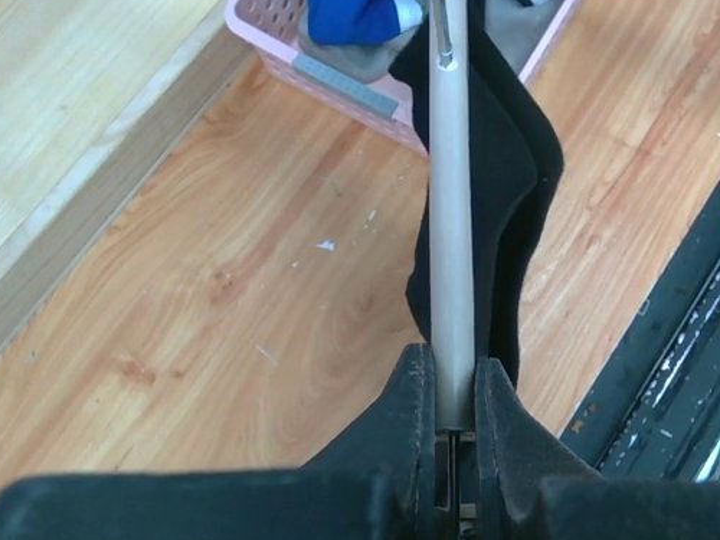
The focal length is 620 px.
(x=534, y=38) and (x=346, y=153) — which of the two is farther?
(x=346, y=153)

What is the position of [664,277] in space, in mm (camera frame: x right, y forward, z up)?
(235, 449, -5)

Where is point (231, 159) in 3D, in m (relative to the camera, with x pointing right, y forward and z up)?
(-0.099, 0.521, 0.088)

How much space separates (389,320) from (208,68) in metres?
0.240

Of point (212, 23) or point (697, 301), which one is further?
point (212, 23)

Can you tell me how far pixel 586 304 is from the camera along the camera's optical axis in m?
0.450

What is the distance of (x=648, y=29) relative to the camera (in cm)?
49.8

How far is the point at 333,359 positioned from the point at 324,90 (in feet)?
0.670

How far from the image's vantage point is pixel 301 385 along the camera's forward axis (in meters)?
0.468

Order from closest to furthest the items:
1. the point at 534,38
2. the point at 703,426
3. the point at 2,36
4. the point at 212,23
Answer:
the point at 703,426 < the point at 534,38 < the point at 212,23 < the point at 2,36

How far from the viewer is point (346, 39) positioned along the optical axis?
47.8 cm

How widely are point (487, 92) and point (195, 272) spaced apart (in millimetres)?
355

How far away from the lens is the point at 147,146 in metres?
0.508

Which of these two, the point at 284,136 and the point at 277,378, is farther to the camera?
the point at 284,136

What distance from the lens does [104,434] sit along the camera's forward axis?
48.0 centimetres

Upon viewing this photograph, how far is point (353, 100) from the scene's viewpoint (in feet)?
1.420

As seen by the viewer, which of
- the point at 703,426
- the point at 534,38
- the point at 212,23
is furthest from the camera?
the point at 212,23

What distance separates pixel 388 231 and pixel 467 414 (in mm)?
365

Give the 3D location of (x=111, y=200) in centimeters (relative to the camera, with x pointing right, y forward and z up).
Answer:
(-18.4, 50.8, 5.2)

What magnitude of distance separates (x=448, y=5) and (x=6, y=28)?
533 millimetres

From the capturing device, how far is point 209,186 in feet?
1.699

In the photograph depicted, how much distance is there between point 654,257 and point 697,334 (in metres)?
0.067

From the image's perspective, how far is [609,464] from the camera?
41.9 cm
